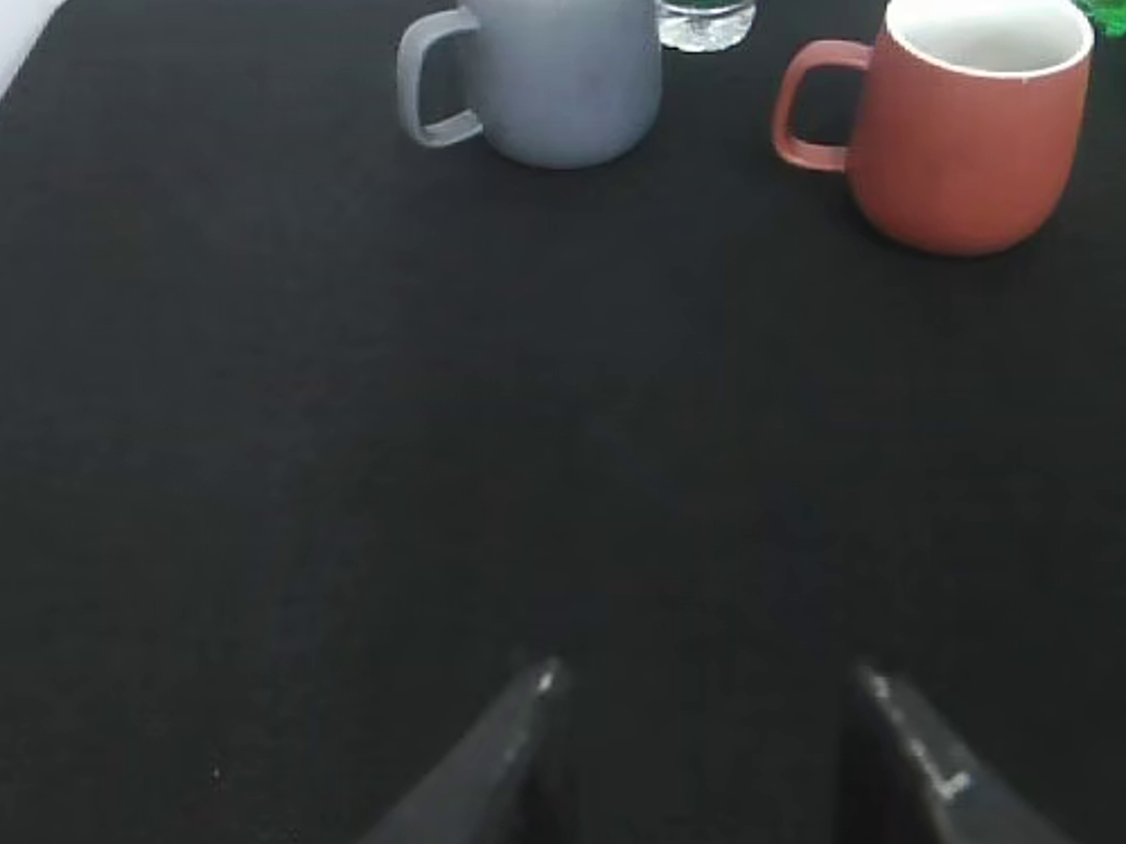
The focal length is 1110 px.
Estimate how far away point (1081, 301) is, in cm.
43.3
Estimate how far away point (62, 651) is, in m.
0.324
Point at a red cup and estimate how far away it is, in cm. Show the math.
Pixel: (957, 159)
Endpoints: (783, 77), (1078, 136)
Size in pixels = sqrt((1078 - 783)**2 + (136 - 77)**2) = 301 px
Physical size ~ 11.6 cm
Distance = focal length * physical size / size in pixels = 1110 * 11.6 / 301 = 42.8 cm
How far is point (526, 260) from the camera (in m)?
0.446
